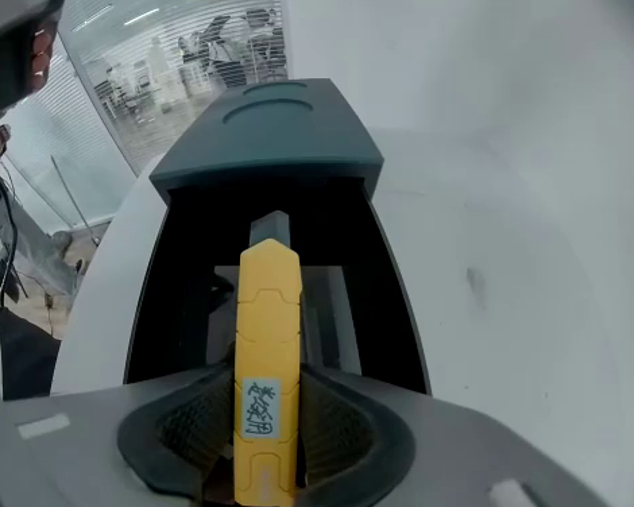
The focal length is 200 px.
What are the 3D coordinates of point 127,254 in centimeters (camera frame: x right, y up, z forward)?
(-20.0, 0.3, 15.9)

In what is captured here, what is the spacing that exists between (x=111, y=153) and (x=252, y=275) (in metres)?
1.770

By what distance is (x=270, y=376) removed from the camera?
0.081m

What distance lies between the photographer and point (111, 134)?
2.767 feet

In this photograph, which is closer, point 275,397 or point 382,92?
point 275,397

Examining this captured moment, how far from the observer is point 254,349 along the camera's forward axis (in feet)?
0.274

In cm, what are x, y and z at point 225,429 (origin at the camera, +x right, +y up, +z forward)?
(-4.0, -8.5, 7.0)

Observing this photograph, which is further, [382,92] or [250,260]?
[382,92]

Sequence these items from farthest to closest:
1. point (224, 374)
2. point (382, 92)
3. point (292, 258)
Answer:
point (382, 92)
point (292, 258)
point (224, 374)

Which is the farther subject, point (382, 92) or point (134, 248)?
point (382, 92)

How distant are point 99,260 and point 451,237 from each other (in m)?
0.385

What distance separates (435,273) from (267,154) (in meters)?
0.162

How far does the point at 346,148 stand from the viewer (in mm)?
123

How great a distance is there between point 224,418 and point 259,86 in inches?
12.48

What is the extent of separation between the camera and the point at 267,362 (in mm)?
83

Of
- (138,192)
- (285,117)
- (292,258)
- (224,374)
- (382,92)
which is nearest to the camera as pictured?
(224,374)

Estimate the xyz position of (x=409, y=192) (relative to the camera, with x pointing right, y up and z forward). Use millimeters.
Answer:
(107, 70, 229)

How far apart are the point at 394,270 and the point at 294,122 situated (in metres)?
0.130

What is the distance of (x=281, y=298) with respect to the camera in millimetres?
93

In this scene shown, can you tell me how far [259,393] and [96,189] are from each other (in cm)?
201.3

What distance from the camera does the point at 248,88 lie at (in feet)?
0.673

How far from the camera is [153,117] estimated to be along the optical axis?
1.025 metres

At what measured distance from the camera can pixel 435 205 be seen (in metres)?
0.219
